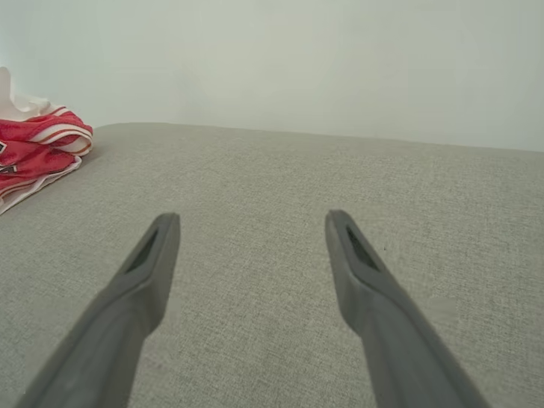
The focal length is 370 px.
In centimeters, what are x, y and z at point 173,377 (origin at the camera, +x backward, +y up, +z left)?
(-19.6, -9.5, 5.4)

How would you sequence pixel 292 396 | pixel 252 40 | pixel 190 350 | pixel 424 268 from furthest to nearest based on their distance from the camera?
pixel 252 40
pixel 424 268
pixel 190 350
pixel 292 396

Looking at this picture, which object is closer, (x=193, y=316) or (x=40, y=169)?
(x=193, y=316)

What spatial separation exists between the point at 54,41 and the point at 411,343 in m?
1.011

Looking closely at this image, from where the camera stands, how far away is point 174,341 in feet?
0.700

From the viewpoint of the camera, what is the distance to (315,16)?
1.749 feet

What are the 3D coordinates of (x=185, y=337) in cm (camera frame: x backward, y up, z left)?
(-21.4, -7.9, 5.1)

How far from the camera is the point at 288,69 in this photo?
1.950ft

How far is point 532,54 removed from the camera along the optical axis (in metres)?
0.435

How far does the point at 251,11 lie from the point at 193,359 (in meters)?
0.540

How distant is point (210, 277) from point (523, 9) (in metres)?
0.459

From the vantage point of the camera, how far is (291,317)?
0.213m

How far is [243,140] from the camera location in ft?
1.502

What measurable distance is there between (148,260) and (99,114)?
36.16 inches

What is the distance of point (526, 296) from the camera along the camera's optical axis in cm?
20.0

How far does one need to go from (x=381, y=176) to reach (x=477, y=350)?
0.175 m

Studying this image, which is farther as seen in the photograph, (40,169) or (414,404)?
(40,169)

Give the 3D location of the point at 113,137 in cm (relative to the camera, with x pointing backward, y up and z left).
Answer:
(-53.6, 9.8, 23.3)

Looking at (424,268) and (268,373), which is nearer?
(268,373)

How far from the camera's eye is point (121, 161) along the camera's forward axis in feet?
1.454

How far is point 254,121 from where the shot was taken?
67.6 centimetres

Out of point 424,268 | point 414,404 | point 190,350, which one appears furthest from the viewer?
point 424,268

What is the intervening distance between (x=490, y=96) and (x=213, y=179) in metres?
0.378
